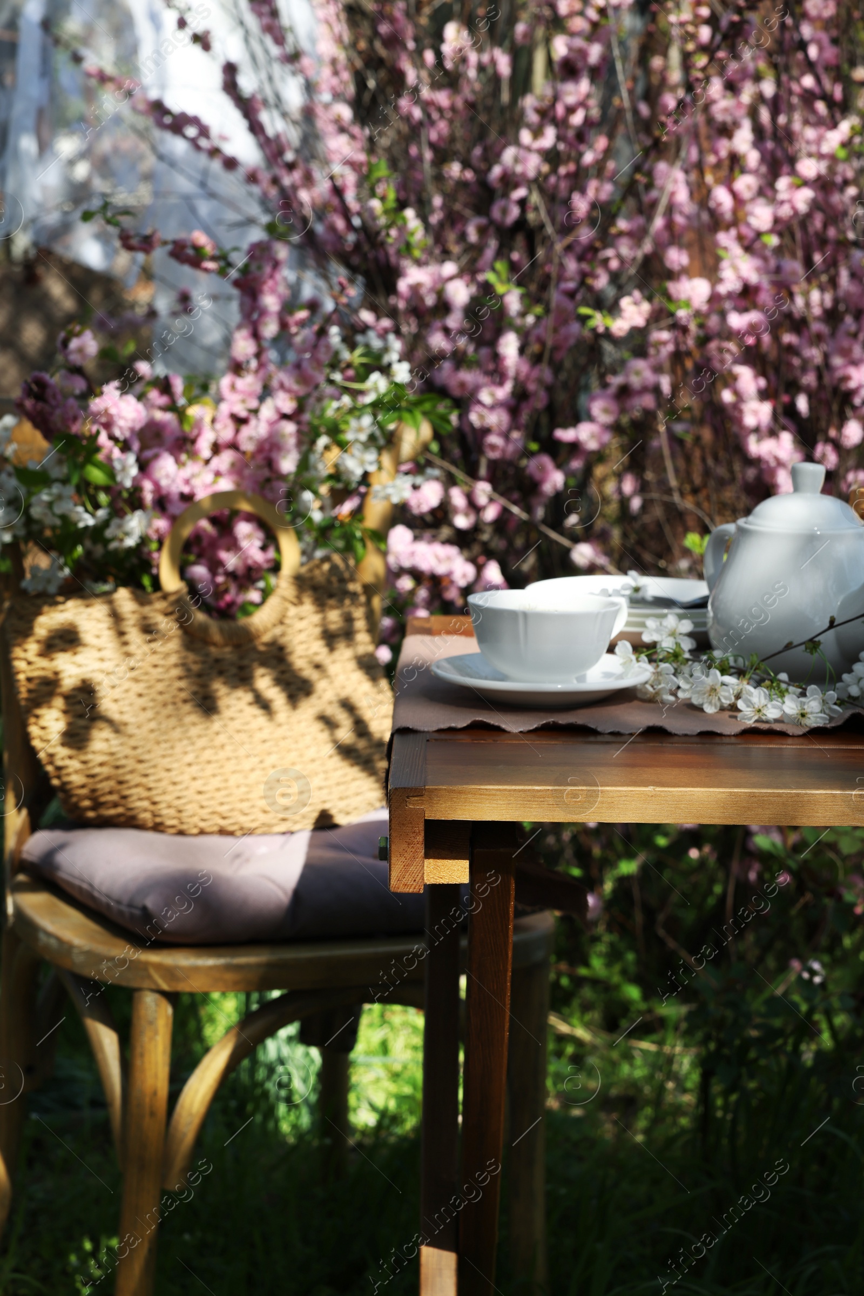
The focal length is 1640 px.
longest side of the white saucer at [539, 693]: 15 centimetres
true distance the purple cushion at [232, 884] to the white teacup at [544, 631]: 44 centimetres
the white teacup at [544, 631] longest visible dimension: 10 centimetres
the purple cushion at [232, 884] maximum length: 35 centimetres
the blossom sprig on table at [729, 679]–the round gold bag handle at [283, 581] distance: 62 centimetres
